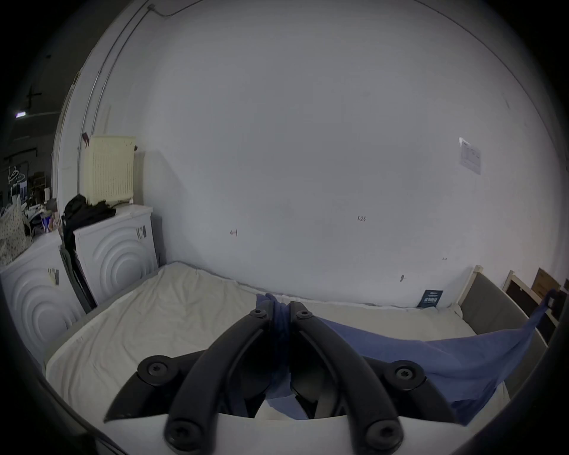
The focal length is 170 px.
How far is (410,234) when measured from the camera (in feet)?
2.345

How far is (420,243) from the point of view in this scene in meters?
0.711

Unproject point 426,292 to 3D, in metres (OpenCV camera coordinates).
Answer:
(0.884, 0.403, 0.758)

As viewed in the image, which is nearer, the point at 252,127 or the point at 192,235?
the point at 252,127

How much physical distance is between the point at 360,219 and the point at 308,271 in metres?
0.381

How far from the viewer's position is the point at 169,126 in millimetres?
831

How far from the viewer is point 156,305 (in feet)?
1.854

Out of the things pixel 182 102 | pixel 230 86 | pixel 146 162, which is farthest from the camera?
pixel 146 162

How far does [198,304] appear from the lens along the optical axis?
0.657 metres

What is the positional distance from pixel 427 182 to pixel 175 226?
153.1cm

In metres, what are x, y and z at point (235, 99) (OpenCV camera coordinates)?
(-0.267, -0.698, 0.715)

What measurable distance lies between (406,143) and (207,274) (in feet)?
4.156

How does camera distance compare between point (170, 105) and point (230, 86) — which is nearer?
point (230, 86)

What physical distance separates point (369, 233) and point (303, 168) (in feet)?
1.476

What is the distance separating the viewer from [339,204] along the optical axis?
76.1 centimetres

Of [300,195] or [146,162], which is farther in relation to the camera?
[146,162]

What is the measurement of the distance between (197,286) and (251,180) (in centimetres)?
61.4

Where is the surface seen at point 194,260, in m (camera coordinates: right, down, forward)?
(-0.611, 0.217, 1.034)

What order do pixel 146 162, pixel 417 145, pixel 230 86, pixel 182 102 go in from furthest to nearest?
1. pixel 146 162
2. pixel 182 102
3. pixel 230 86
4. pixel 417 145

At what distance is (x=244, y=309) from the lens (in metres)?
0.696

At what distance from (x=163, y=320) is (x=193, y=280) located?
0.315 metres

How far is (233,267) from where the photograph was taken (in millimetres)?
973

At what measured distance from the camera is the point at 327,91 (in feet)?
2.046
